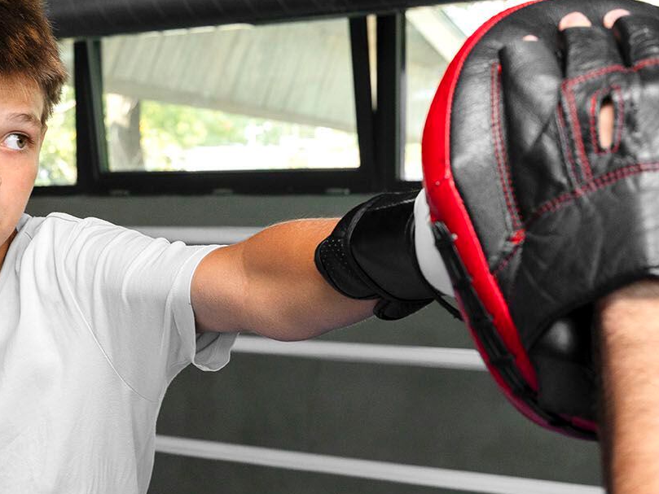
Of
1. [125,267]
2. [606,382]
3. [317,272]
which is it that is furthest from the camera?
[125,267]

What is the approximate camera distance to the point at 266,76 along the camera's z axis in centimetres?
420

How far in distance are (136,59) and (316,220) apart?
11.6ft

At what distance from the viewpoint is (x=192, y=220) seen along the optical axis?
13.8 feet

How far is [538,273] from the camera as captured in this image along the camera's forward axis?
1.95 ft

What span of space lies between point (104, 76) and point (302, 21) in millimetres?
961

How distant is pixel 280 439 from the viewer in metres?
4.04

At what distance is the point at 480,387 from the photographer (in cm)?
365

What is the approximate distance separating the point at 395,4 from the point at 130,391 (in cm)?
223

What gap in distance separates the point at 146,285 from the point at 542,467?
2.54 metres

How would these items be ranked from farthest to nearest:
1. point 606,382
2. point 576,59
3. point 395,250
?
point 395,250
point 576,59
point 606,382

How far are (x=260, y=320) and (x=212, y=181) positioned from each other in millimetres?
3172

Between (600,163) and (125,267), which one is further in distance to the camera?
(125,267)

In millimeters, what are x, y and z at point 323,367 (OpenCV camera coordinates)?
(-19, 421, 3939)

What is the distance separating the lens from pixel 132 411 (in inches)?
51.4

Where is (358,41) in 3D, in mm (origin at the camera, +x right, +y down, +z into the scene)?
(101, -714, 4017)

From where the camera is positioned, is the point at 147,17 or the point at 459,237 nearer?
the point at 459,237

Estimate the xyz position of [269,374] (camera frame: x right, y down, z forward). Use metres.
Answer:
(-0.22, 0.46, 4.06)

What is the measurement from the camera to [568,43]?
0.64 metres

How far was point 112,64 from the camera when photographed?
4.59 meters

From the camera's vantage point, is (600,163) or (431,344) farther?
(431,344)

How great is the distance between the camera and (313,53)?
13.5 ft

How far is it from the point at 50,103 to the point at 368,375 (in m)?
2.52
